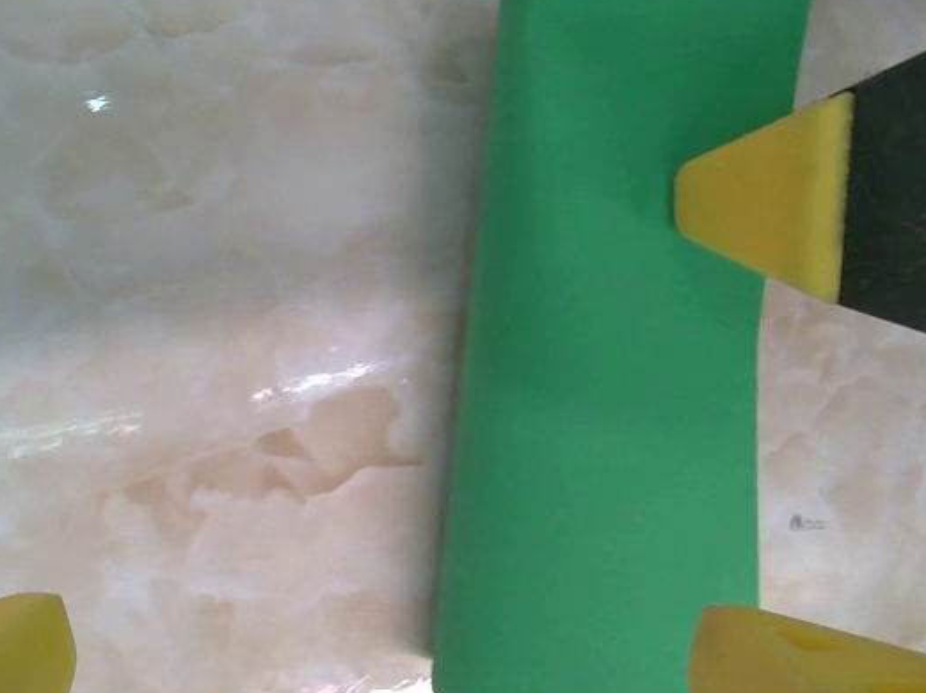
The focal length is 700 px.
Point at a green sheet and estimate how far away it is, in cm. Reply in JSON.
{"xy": [605, 501], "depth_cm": 16.3}
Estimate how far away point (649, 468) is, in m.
0.16
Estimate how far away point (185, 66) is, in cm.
17.9
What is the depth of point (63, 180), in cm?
17.3
